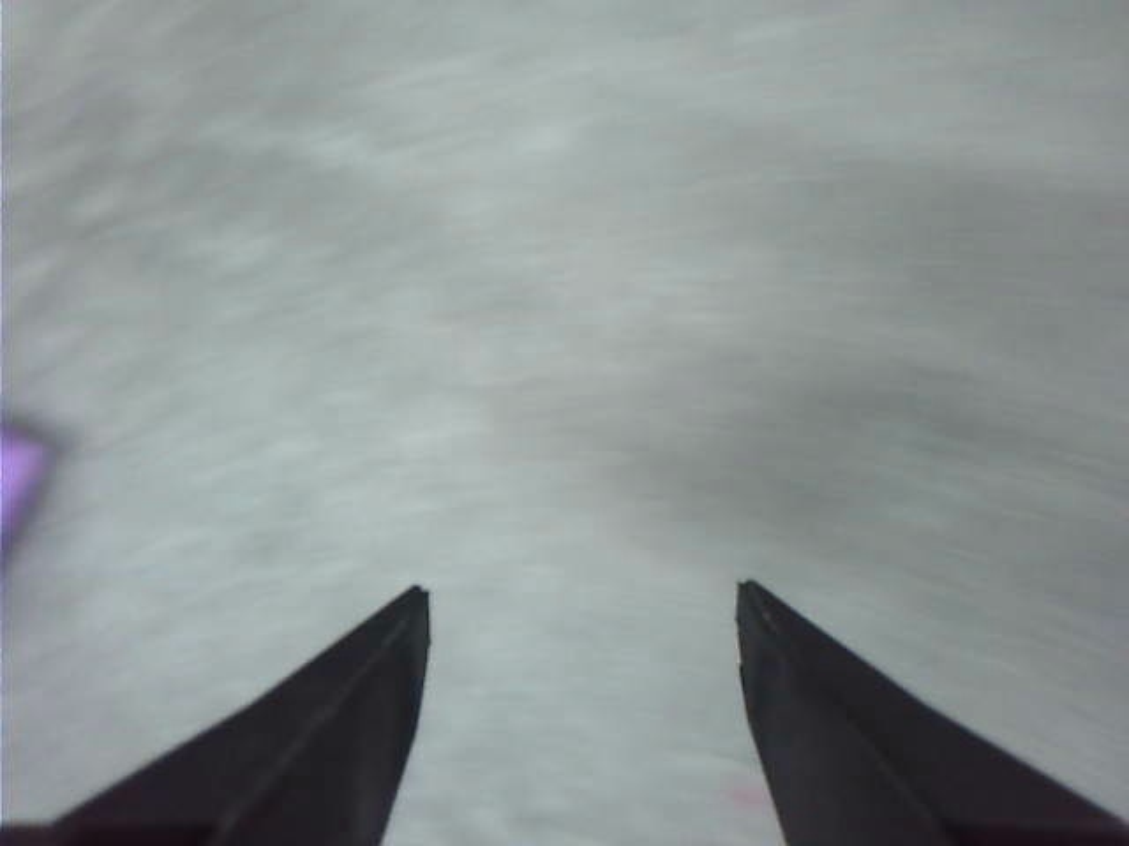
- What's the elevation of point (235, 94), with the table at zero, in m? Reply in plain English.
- Its height is 0.000 m.
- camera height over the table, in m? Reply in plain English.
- The camera is at 0.268 m.
